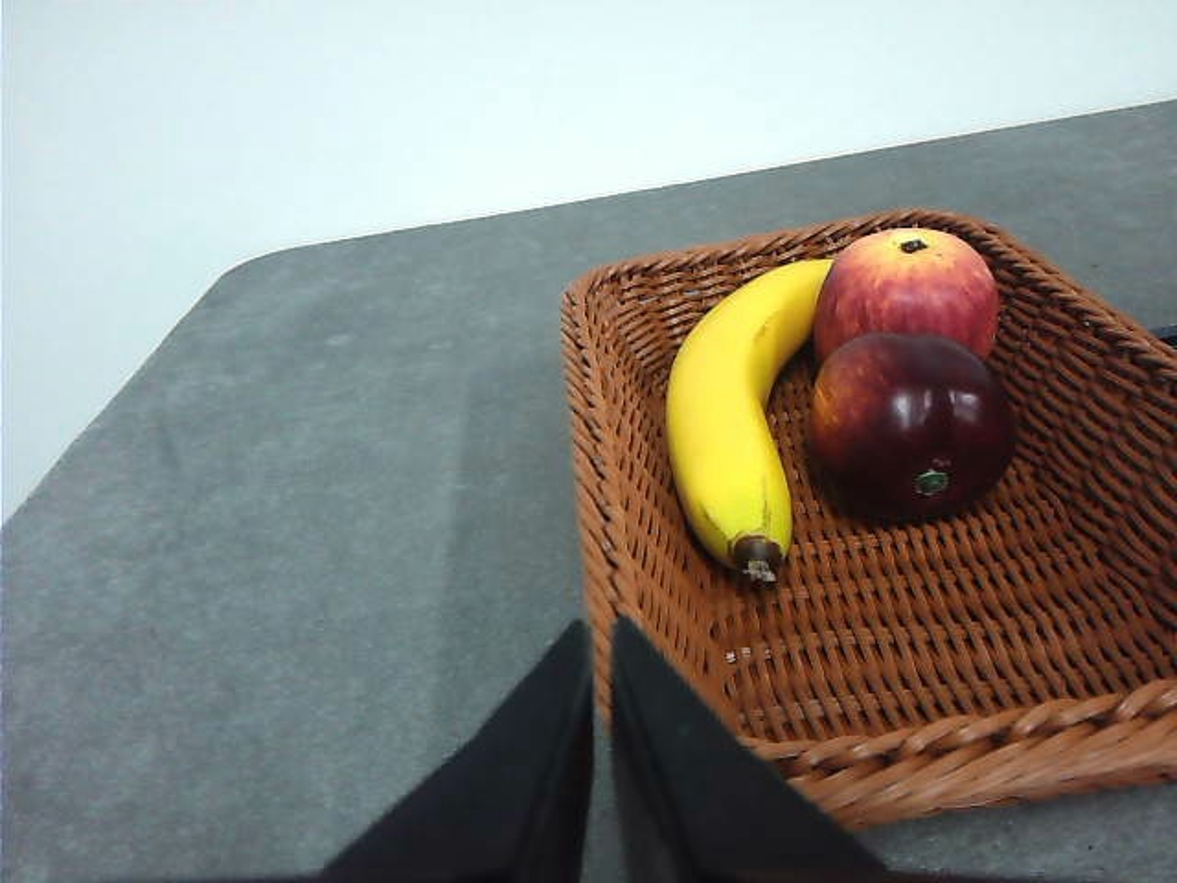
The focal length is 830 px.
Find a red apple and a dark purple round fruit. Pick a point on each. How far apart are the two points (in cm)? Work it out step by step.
Red apple: at (909, 280), depth ≈ 31.2 cm
Dark purple round fruit: at (909, 418), depth ≈ 26.8 cm
Offset in the image plane ≈ 5.5 cm
Depth offset = 31.2 − 26.8 = 4.4 cm
Distance = √(offset in the image plane² + depth offset²) = √(5.5² + 4.4²) = 7.0 cm
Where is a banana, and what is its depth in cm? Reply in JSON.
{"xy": [725, 460], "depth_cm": 27.4}
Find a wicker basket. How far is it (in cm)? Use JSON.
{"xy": [979, 657], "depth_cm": 24.7}
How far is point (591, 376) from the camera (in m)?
0.308
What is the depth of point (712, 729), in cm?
8.9
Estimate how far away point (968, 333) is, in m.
0.312
